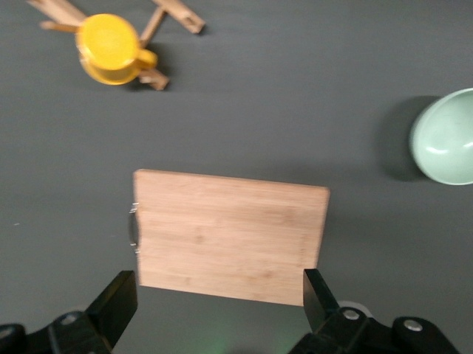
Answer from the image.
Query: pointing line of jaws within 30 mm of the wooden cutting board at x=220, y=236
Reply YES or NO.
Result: NO
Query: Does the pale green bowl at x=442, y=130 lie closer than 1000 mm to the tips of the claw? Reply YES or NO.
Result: YES
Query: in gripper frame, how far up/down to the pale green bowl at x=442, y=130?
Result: 114 mm up
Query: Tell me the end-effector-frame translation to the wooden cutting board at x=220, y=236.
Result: 23 mm left, 69 mm down, 345 mm forward
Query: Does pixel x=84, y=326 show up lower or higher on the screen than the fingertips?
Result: lower
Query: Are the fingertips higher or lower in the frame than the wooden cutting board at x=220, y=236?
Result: lower
